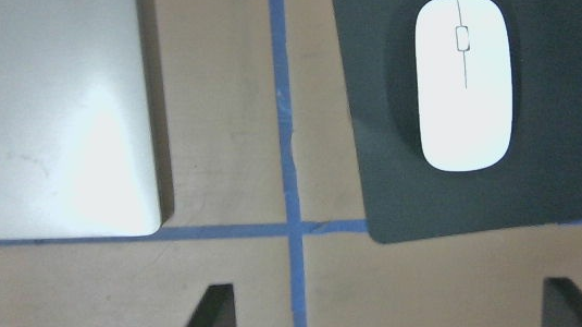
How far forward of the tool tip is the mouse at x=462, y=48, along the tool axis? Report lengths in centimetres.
About 15.4 centimetres.
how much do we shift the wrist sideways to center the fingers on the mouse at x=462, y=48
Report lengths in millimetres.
Right: 57 millimetres.
